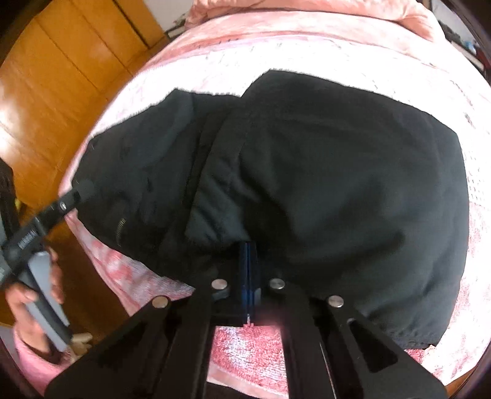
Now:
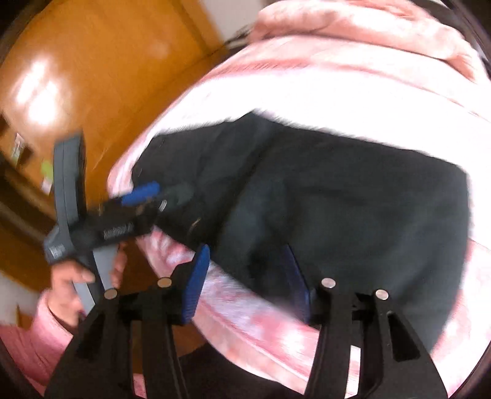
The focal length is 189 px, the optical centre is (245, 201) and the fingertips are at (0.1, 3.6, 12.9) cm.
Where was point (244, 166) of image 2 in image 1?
[167, 149]
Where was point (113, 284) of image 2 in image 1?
[55, 300]
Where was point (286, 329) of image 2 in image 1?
[229, 336]
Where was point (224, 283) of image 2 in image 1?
[159, 286]
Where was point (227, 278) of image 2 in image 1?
[163, 280]
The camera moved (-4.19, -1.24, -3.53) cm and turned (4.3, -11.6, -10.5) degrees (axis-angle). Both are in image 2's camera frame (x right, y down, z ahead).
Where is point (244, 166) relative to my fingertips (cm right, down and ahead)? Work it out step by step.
Match in image 1: (167, 149)
Lens distortion: too large to triangulate
Depth by eye ≈ 27.6 cm
Right of the camera ≈ -0.2 cm
Down from the camera ≈ -5.3 cm
Offset = (right, down, depth) − fingertips = (-0.2, -5.3, 27.6) − (0.1, 3.6, 12.9) = (-0.3, -8.9, 14.7) cm
Is that point where the fingertips would close? no
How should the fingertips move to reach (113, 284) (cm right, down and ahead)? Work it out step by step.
Match in image 1: (55, 300)
Lens distortion: too large to triangulate
Depth by eye ≈ 14.0 cm
Right of the camera ≈ -13.2 cm
Down from the camera ≈ 8.3 cm
Offset = (right, down, depth) − fingertips = (-13.2, 8.3, 14.0) − (0.1, 3.6, 12.9) = (-13.3, 4.7, 1.1) cm
Is that point where the fingertips would close? no
